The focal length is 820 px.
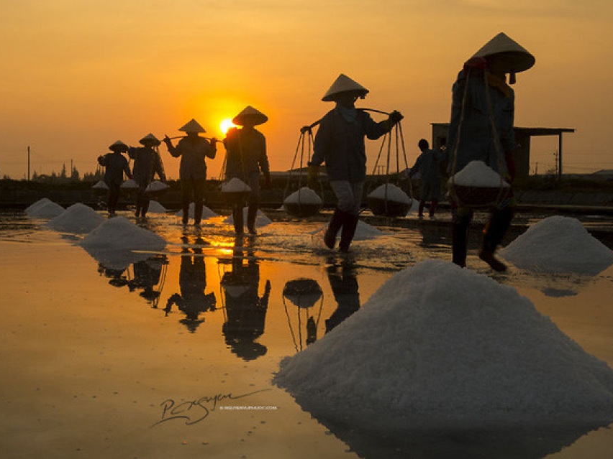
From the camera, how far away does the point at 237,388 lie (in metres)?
3.11

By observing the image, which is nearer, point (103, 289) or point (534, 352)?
point (534, 352)

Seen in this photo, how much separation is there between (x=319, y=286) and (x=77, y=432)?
3.85 meters

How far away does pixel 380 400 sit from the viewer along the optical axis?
2.90 meters

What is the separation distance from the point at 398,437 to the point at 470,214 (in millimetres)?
4381

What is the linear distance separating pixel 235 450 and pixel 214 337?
1.78 metres

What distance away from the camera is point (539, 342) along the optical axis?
3.22 metres

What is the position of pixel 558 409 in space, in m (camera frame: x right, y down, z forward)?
(0.87, 0.62, 2.86)

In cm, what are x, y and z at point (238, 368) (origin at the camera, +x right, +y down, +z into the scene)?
(-29, 59, 348)

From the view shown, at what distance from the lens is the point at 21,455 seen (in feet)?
7.78

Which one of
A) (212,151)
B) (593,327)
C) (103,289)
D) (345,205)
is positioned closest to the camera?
(593,327)

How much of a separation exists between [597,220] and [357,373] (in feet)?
56.1

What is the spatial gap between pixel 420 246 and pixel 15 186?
1411 inches

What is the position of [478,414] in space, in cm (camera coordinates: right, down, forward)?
(58, 63, 280)

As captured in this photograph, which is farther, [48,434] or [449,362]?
[449,362]

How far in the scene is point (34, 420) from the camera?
2.71m

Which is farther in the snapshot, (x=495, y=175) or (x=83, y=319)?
(x=495, y=175)

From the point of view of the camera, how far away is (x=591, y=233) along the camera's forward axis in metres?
12.0

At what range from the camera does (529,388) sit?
2.94 meters

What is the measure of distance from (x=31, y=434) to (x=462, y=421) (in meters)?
1.40

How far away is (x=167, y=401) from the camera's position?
2.94 meters

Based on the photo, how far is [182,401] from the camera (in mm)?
2924

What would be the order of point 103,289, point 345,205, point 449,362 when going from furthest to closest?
point 345,205
point 103,289
point 449,362
